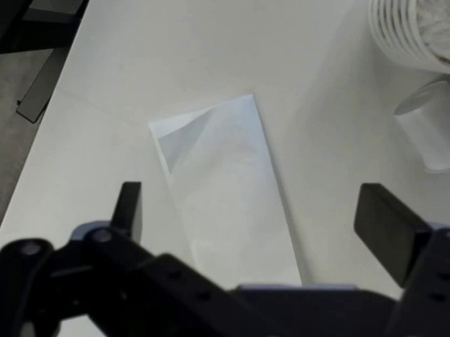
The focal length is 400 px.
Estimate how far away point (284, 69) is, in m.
0.291
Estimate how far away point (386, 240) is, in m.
0.139
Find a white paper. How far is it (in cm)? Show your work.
Position in the image: (209, 140)
Edge pixels: (180, 216), (278, 188)
Size in pixels = sqrt((278 - 180)^2 + (216 - 188)^2) = 102 px
Physical size ≈ 8.1 cm
Distance from the camera = focal length * physical size / size in pixels = 400 * 8.1 / 102 = 31.8 cm
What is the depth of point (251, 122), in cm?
30.3
